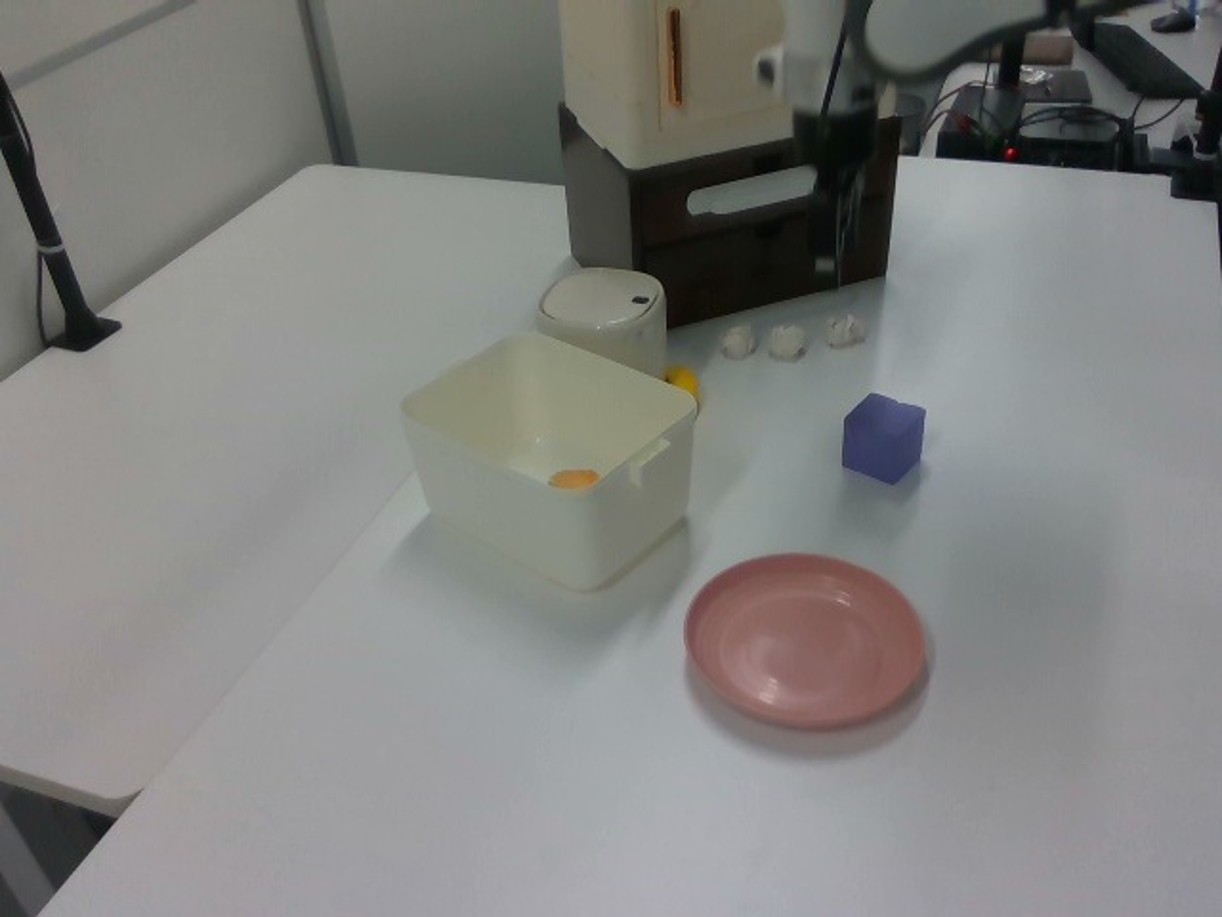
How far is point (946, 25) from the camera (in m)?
0.83
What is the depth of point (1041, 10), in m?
0.81
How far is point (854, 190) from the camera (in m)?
1.05
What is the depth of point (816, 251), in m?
1.05
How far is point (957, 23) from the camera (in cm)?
82.8
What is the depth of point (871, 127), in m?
1.02
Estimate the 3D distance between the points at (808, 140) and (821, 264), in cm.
11.3
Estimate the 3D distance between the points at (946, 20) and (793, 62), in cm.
18.0
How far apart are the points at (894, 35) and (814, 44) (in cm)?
13.1
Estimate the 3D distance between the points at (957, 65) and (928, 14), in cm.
4.9
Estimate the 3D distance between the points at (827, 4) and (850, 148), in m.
0.13
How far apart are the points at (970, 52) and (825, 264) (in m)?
0.26
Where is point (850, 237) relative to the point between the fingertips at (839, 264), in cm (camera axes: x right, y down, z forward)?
1.7, -3.1, 2.7
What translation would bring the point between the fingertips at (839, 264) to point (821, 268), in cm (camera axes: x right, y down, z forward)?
-2.7, 1.3, -5.6
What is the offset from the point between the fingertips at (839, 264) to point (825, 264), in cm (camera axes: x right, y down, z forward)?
-2.4, 1.0, -5.9
